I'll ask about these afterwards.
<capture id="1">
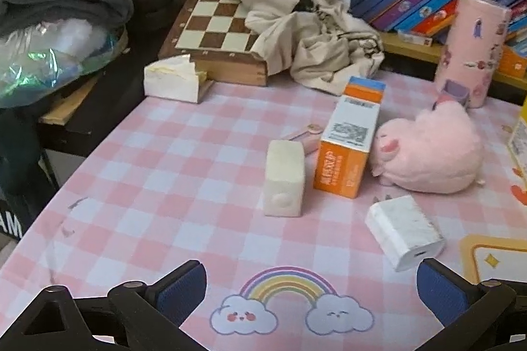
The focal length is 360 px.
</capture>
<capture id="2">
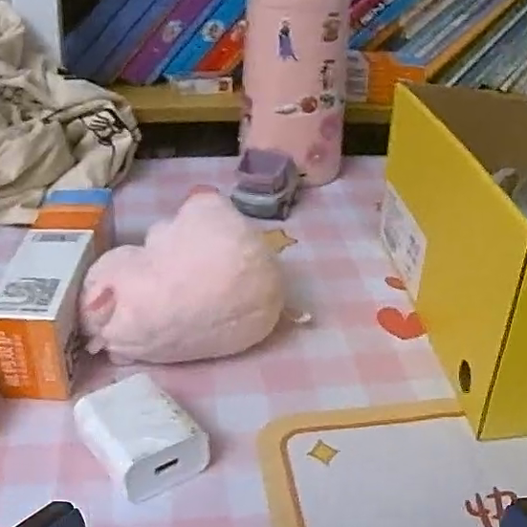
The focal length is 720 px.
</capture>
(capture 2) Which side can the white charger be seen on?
left
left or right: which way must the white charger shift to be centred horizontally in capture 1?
left
